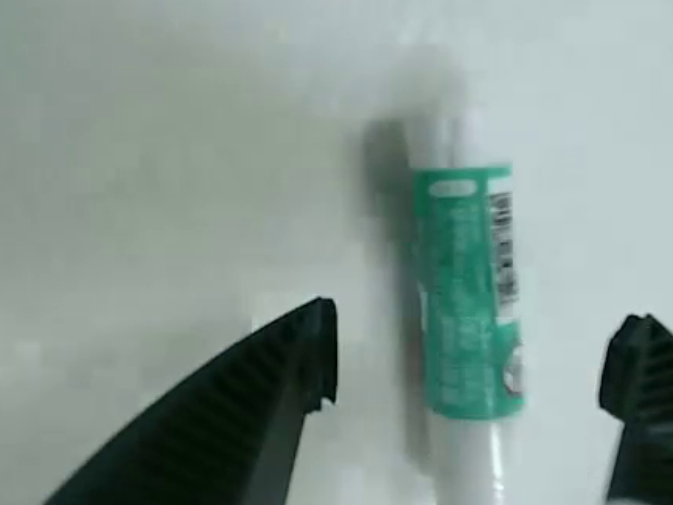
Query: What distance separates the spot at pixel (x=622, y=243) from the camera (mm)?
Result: It's about 181 millimetres away.
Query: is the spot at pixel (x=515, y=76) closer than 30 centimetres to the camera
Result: Yes
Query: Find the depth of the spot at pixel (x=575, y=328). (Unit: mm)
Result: Somewhere near 183 millimetres.
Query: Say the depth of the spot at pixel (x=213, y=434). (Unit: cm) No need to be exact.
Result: Estimated at 10 centimetres.
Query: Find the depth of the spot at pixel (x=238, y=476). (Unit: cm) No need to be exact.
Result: That's 9 centimetres.
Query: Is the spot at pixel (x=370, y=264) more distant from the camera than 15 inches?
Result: No
